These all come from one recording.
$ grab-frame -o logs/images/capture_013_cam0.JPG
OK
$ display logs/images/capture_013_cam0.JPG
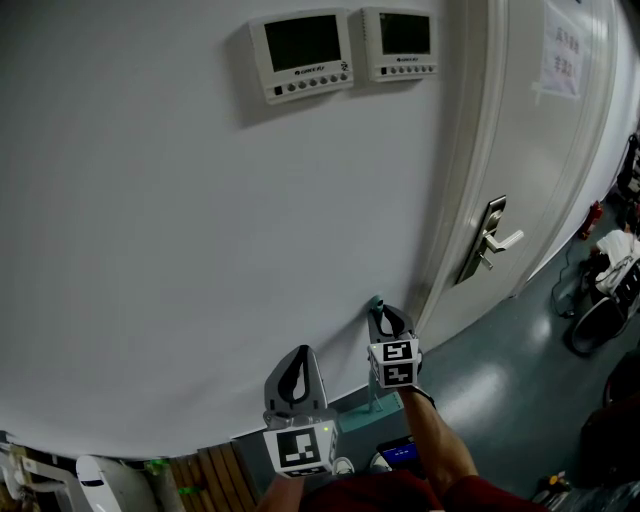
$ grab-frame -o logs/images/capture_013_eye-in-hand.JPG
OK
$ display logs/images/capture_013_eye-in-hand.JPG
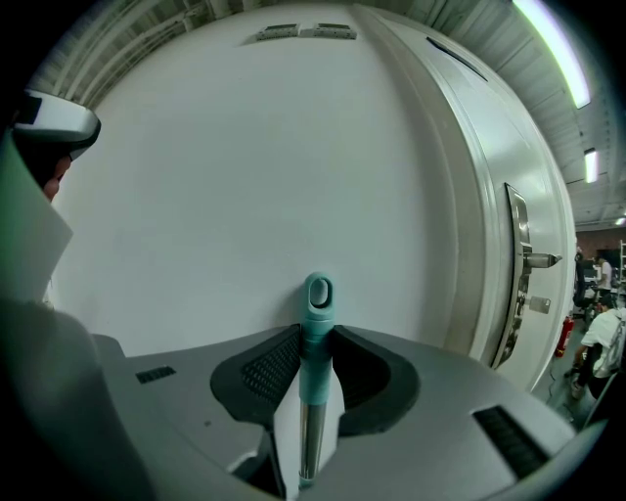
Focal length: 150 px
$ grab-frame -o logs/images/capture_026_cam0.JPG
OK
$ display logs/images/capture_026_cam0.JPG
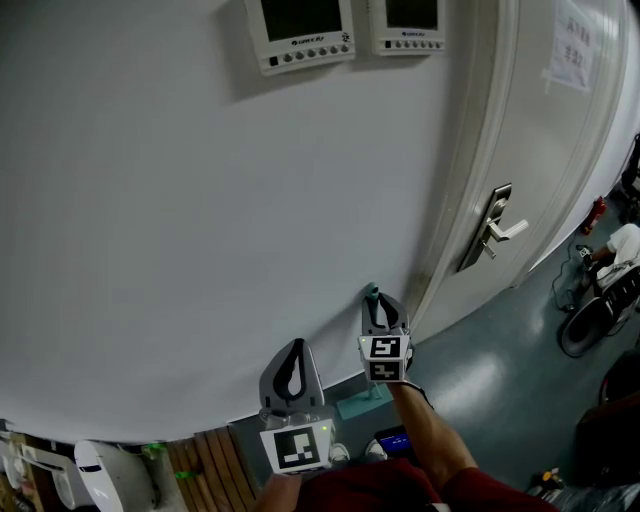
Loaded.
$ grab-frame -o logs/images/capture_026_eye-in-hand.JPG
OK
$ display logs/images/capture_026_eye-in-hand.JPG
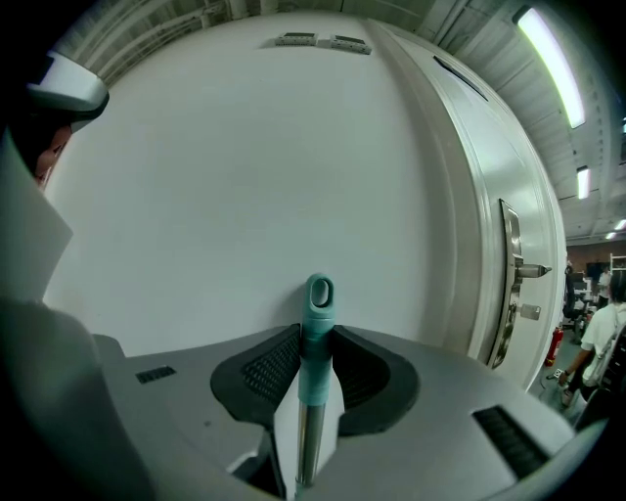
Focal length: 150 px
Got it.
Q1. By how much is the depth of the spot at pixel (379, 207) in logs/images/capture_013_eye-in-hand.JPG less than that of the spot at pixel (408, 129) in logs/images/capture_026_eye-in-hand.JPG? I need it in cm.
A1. 2.3 centimeters.

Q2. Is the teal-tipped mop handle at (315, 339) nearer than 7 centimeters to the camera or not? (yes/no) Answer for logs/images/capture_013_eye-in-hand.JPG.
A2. No.

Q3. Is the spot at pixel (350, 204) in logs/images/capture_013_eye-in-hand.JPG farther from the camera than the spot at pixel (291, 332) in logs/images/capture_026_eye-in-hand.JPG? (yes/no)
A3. Yes.

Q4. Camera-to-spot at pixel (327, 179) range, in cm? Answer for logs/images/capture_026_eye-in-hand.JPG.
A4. 12.3 centimeters.

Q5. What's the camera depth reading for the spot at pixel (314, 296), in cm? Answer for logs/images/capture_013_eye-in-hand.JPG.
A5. 10.9 centimeters.

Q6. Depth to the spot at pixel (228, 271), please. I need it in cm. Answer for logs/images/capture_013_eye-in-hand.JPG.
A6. 10.8 centimeters.

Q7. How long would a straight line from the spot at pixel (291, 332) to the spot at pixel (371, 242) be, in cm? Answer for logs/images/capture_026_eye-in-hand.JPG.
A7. 9.4 centimeters.

